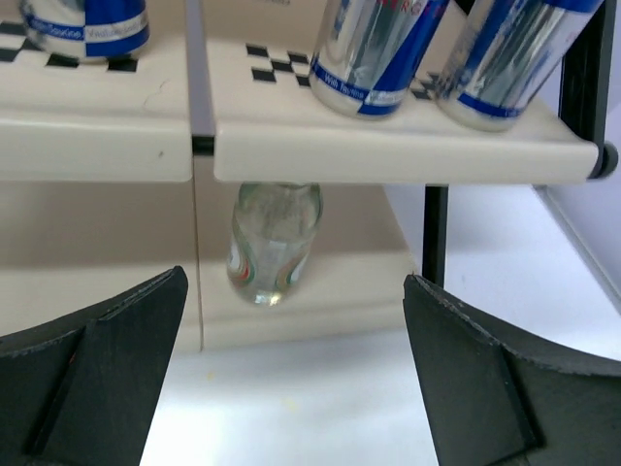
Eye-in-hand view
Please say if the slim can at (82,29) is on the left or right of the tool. left
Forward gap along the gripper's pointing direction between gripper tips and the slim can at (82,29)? ~3.4 inches
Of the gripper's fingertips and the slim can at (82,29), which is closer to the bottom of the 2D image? the gripper's fingertips
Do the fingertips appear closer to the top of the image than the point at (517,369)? yes
